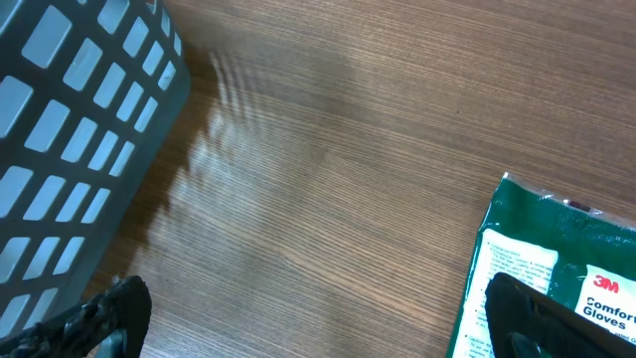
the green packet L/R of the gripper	right
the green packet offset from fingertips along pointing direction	12.0 centimeters
